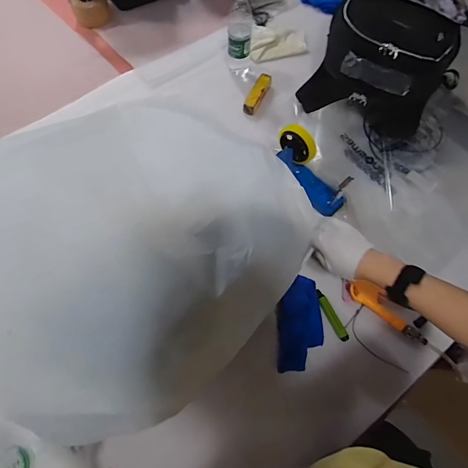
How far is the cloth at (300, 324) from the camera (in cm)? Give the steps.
Endpoints: (300, 275), (300, 371)
Actual size ≈ 19.6 cm
Size in the image = 371 - 275 = 96 px
Focal length ≈ 330 px
Depth = focal length × actual size / size in the image = 330 × 19.6 / 96 = 67.4 cm
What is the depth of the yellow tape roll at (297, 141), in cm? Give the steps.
Endpoints: (282, 128), (313, 158)
Actual size ≈ 9.6 cm
Size in the image = √((313 - 282)² + (158 - 128)²) = 43 px
Depth = focal length × actual size / size in the image = 330 × 9.6 / 43 = 73.7 cm
